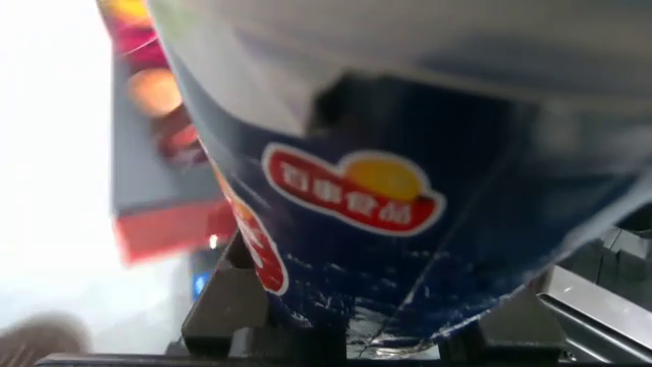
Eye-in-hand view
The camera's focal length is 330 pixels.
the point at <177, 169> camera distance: 27.6 centimeters.
